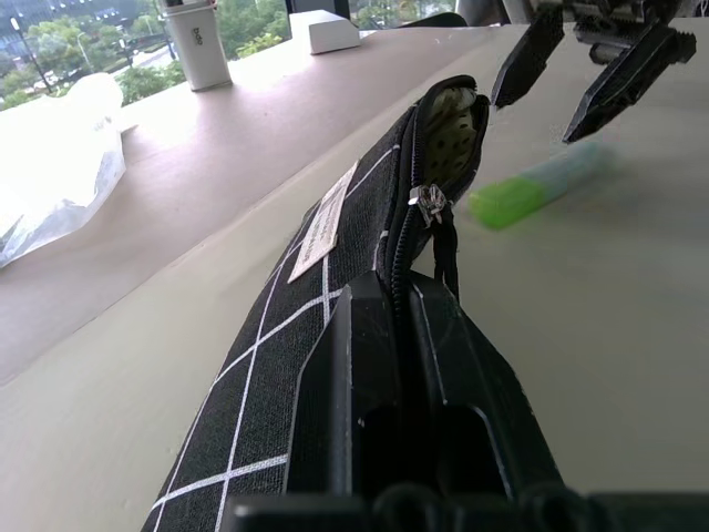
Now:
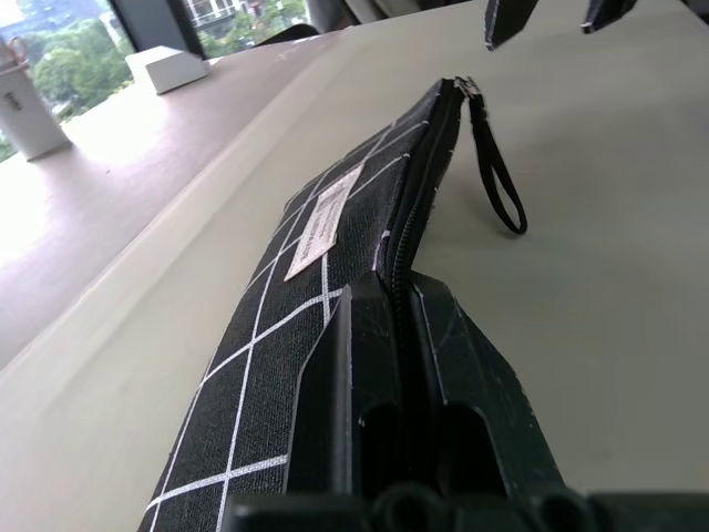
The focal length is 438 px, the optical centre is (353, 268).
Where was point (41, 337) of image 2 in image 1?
[207, 239]
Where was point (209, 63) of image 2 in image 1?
[363, 34]
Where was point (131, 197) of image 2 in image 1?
[287, 141]
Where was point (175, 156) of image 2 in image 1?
[329, 113]
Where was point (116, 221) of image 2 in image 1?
[273, 158]
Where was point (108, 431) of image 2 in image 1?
hidden
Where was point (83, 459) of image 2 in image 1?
hidden
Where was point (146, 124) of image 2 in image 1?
[301, 79]
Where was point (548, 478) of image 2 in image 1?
on the gripper
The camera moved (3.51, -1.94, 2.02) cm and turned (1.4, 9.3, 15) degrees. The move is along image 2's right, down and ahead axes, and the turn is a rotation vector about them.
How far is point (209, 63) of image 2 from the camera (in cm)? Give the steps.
In image 1: (363, 34)
Lens distortion: small
With the camera's turn undone = (363, 34) rotated by (-1.4, -9.3, -15) degrees = (232, 58)
Disparity in x = 232 - 209 = 23 px
Pixels from centre = 232 - 353 = -121 px
Depth = (focal length * move right - pixels from centre * move ahead) / disparity = (438 * 3.51 - (-121) * 2.02) / 23 = (1537.38 - (-244.42)) / 23 = 1781.8 / 23 = 77.5 cm
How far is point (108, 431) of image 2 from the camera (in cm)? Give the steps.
In image 1: hidden, so can't triangulate
Estimated depth ~ 17.0 cm
